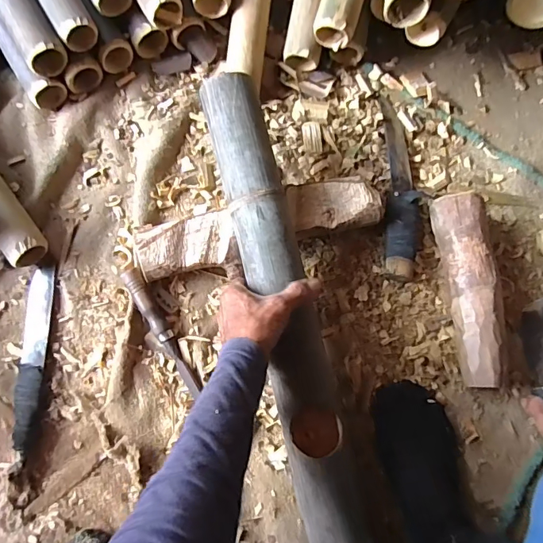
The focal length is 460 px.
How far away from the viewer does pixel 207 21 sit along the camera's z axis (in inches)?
28.16

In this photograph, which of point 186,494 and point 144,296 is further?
point 144,296

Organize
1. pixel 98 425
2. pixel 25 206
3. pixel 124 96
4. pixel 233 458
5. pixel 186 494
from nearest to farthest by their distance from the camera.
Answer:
1. pixel 186 494
2. pixel 233 458
3. pixel 98 425
4. pixel 25 206
5. pixel 124 96

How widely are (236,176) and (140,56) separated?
305 millimetres

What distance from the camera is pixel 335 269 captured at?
0.64 m

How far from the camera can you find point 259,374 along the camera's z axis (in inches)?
17.87

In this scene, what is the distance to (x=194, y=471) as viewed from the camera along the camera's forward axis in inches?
13.45

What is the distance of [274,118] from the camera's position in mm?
700

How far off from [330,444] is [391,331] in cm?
17.6

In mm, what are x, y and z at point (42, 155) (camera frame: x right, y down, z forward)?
(-332, -168, 649)

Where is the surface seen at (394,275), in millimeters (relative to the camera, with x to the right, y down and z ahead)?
(163, 5, 616)

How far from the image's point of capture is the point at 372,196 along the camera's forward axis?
2.003 feet

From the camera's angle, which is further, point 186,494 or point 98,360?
point 98,360

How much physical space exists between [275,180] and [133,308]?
0.832ft

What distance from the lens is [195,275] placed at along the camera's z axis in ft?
2.08

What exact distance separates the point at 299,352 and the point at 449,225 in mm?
270

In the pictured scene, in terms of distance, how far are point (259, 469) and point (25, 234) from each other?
42.7cm

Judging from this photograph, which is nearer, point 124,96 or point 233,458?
point 233,458

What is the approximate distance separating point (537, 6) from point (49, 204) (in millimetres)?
745

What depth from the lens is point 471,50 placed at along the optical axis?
0.75m

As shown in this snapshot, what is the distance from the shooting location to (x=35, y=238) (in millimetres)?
598

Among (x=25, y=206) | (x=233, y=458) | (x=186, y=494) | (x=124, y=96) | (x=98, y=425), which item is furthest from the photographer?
(x=124, y=96)

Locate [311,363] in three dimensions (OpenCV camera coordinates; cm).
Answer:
(4.5, 10.5, 52.6)
